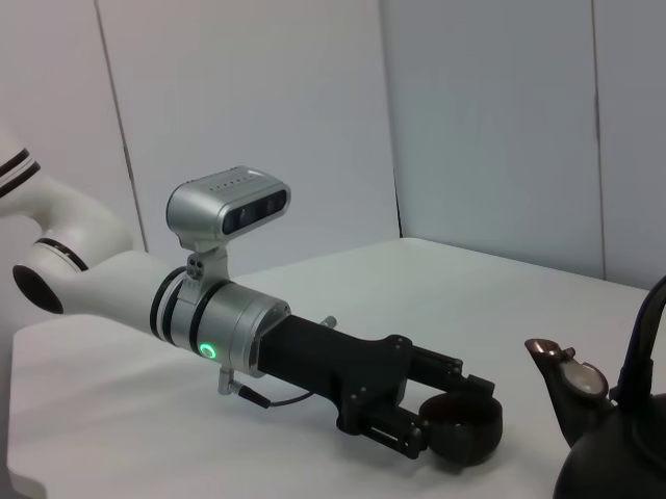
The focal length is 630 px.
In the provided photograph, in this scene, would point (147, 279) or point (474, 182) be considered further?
point (474, 182)

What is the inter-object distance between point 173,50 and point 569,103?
1.640 ft

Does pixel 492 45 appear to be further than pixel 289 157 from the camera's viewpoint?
No

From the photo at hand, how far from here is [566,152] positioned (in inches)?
28.54

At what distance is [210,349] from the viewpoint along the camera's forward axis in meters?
0.44

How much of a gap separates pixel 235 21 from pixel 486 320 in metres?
0.53

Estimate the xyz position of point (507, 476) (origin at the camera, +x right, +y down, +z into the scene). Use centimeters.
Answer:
(9.9, 13.3, 37.4)

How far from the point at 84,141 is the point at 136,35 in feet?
0.49

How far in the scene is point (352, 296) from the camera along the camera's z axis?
0.76 metres

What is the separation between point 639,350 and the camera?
0.26m

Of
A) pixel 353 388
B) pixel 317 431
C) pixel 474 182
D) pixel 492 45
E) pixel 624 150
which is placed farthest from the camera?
pixel 474 182

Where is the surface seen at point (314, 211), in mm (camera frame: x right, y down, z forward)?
(-39, -61, 965)

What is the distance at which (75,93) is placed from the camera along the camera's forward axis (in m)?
0.79

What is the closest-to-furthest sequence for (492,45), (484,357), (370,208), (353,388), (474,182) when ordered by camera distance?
(353,388) < (484,357) < (492,45) < (474,182) < (370,208)

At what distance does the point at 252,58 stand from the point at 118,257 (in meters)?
0.49

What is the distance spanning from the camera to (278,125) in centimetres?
91.4

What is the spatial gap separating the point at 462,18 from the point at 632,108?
27.1 cm

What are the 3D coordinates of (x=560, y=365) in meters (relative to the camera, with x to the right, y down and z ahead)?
(0.106, 0.055, 0.304)

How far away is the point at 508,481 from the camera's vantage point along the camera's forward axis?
36.8cm

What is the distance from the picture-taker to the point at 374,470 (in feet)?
1.30

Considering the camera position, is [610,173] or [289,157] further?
[289,157]

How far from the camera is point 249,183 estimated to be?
17.34 inches

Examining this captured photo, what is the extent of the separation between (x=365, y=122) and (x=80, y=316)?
1.630ft
